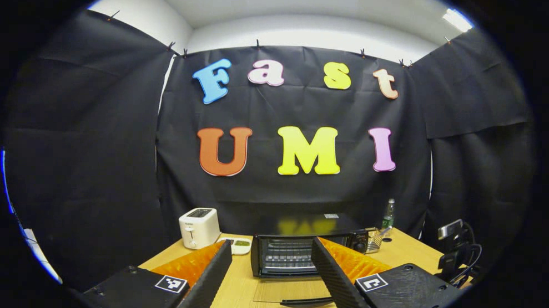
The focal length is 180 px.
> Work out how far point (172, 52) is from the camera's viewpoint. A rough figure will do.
Approximately 88 cm.
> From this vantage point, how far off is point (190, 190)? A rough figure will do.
Around 84 cm.
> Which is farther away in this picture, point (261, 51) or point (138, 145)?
Point (261, 51) is farther.
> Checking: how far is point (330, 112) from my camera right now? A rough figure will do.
About 93 cm.
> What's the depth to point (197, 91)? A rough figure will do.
About 95 cm from the camera.
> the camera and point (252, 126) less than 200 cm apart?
yes
